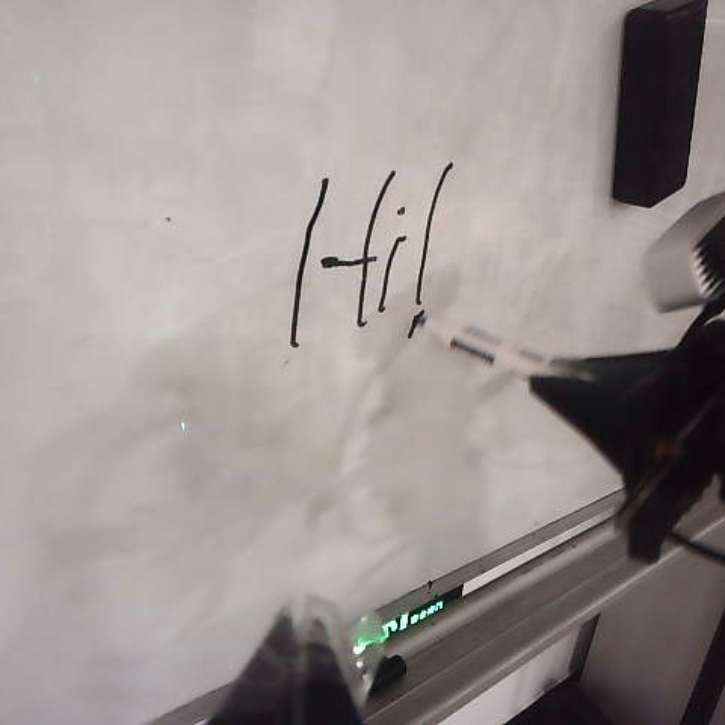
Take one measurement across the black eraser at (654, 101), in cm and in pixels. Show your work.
Physical span ≈ 4.8 cm
Opposite edges: (618, 97), (695, 106)
Apparent span = sqrt((695 - 618)^2 + (106 - 97)^2) = 78 px
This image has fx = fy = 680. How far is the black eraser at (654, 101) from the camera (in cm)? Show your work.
Distance from the camera = focal length * physical span / apparent span = 680 * 4.8 / 78 = 41.8 cm
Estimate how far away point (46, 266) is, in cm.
25.7
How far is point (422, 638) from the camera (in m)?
0.527
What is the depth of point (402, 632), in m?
0.522
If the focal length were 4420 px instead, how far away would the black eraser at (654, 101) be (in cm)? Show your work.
Distance from the camera = focal length * physical span / apparent span = 4420 * 4.8 / 78 = 272.0 cm
